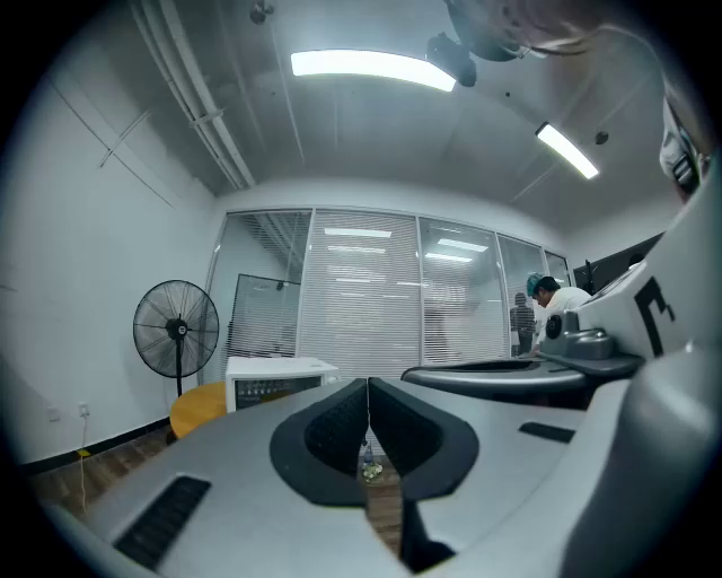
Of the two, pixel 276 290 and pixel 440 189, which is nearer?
pixel 276 290

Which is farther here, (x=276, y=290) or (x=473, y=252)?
(x=473, y=252)

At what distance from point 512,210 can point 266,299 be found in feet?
10.92

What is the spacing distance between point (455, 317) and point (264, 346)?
175.0 centimetres

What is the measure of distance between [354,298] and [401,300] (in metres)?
0.41

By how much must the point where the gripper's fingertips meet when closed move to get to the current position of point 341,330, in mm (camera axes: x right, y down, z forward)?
(-188, 284, 1263)

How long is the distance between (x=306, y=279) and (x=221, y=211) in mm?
1377

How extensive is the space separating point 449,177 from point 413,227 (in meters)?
1.00

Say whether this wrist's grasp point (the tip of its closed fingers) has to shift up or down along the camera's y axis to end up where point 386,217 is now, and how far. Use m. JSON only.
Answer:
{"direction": "up", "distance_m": 0.784}

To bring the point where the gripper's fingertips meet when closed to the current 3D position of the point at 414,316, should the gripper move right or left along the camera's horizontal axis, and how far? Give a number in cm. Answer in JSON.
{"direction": "right", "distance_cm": 44.5}

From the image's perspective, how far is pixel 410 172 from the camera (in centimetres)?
175.6

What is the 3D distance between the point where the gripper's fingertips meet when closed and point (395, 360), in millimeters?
1386

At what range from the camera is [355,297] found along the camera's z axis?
143.9 cm

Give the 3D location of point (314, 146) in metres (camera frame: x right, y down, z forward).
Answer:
(-0.608, -1.783, 1.698)

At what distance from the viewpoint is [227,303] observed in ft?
4.48

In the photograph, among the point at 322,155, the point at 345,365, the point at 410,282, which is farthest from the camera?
the point at 322,155

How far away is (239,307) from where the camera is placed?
1.37 meters

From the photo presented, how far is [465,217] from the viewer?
173.7 cm

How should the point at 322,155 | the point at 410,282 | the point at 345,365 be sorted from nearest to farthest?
1. the point at 345,365
2. the point at 410,282
3. the point at 322,155

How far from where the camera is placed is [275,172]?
5.408 feet

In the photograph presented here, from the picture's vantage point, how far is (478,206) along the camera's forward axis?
1802mm

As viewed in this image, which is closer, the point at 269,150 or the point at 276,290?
the point at 276,290

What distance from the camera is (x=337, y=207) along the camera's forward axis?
1585mm

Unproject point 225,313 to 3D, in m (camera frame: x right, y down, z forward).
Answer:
(-1.310, 0.227, 1.345)

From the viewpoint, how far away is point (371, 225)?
159.7 centimetres

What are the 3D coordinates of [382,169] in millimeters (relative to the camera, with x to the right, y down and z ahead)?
(231, -1391, 1728)

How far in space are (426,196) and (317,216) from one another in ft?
4.06
